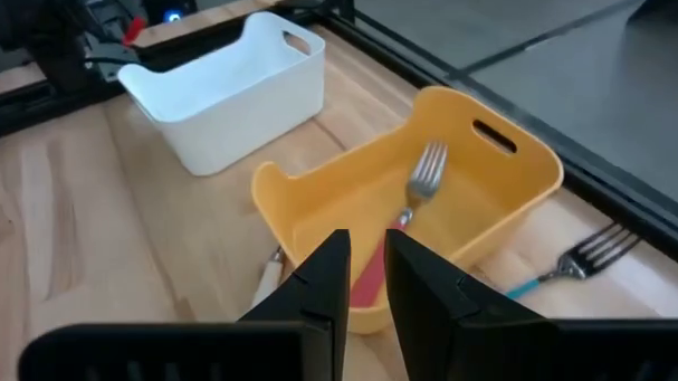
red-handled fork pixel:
(422, 172)
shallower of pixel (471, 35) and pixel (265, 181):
Pixel (265, 181).
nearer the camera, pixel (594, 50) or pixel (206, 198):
Pixel (206, 198).
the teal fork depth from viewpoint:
285 mm.
